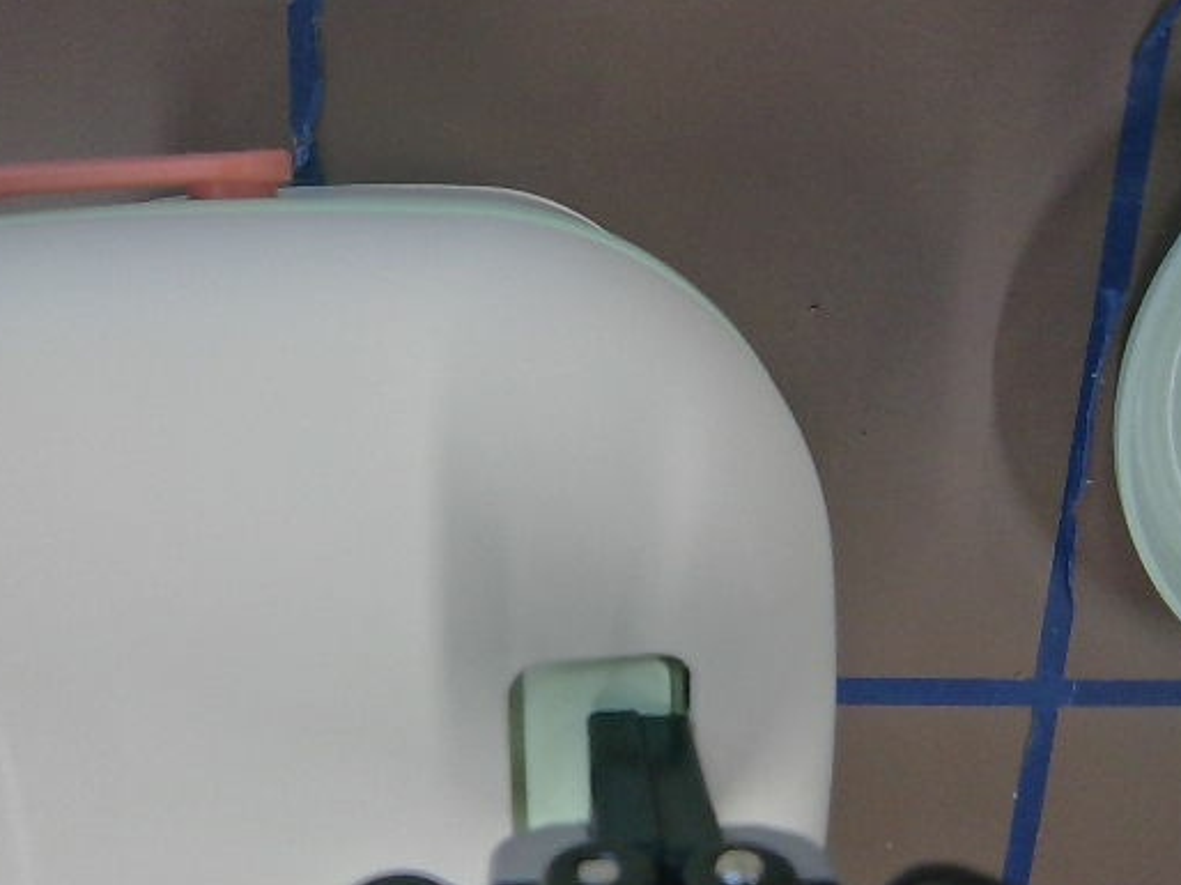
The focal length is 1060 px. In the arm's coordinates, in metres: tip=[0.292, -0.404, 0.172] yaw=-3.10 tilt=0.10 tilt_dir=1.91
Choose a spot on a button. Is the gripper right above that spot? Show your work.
Button: at (568, 729)
Spot straight below the gripper: (583, 480)
Gap right in the image ~ -0.010 m
Gap up in the image ~ 0.004 m
Image right, in the arm's axes = (cos(yaw), sin(yaw)) = (cos(-3.10), sin(-3.10)) = (-0.999, -0.042)
Image up, in the arm's axes = (-sin(yaw), cos(yaw)) = (0.042, -0.999)
Move = gap right * image right + gap up * image up = -0.010 * (-0.999, -0.042) + 0.004 * (0.042, -0.999) = (0.010, -0.004) m
New position = tip + move = (0.292, -0.404) + (0.010, -0.004) = (0.302, -0.408) m
Length of the move = sqrt(0.010**2 + (-0.004)**2) = 0.011 m
Lined up (within 0.02 m)? 0.011 < 0.02, so yes
